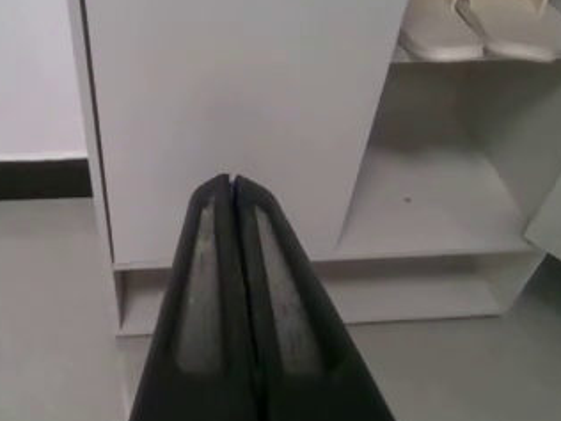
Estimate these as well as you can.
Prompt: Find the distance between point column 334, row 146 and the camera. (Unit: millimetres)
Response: Roughly 583 millimeters

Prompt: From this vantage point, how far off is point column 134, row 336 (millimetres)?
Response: Roughly 742 millimeters

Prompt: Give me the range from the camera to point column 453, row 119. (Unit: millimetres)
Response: Roughly 891 millimeters

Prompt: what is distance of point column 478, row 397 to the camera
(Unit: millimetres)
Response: Roughly 772 millimeters

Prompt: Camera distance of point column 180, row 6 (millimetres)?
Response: Roughly 448 millimeters

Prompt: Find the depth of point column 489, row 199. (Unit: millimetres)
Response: Roughly 790 millimeters

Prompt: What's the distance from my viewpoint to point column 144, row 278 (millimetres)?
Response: Roughly 779 millimeters

